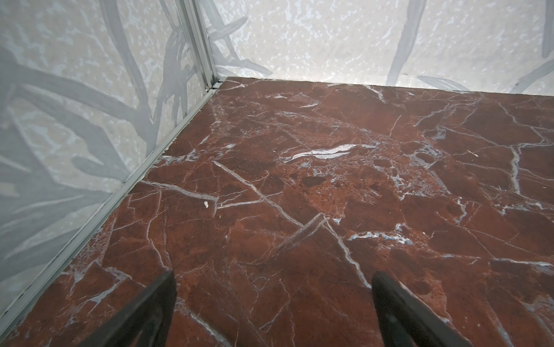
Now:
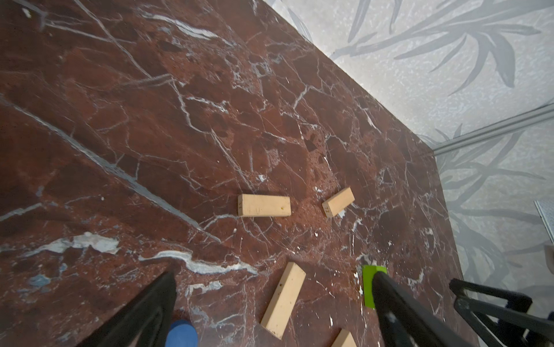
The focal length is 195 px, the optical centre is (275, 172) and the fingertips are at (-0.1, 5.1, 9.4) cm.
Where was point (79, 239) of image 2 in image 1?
out of view
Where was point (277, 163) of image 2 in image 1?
out of view
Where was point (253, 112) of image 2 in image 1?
[450, 226]
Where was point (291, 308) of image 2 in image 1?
out of view
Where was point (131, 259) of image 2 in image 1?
out of view
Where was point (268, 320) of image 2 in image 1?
out of view
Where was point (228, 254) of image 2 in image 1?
out of view
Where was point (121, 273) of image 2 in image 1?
out of view
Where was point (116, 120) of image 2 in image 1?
[277, 304]
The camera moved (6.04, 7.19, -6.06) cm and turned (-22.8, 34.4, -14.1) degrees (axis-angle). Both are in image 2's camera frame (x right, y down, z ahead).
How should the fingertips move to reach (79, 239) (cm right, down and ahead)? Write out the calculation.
In image 1: out of view, so can't triangulate
Depth ≈ 16.4 cm
Right of the camera ≈ -16.6 cm
Down from the camera ≈ 5.2 cm
Offset = (right, down, depth) - fingertips = (-16.6, 5.2, 16.4) - (-0.1, 5.1, 9.4) = (-16.5, 0.1, 7.0) cm
Would the fingertips close on that exact spot? no
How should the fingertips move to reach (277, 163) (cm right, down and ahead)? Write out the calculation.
In image 1: out of view, so can't triangulate
Depth ≈ 30.9 cm
Right of the camera = (x - centre x) · depth / focal length = (277 - 275) · 30.9 / 195 = 0.3 cm
Down from the camera = (y - centre y) · depth / focal length = (163 - 172) · 30.9 / 195 = -1.4 cm
Offset = (right, down, depth) - fingertips = (0.3, -1.4, 30.9) - (-0.1, 5.1, 9.4) = (0.4, -6.5, 21.5) cm
Would the fingertips close on that exact spot? no
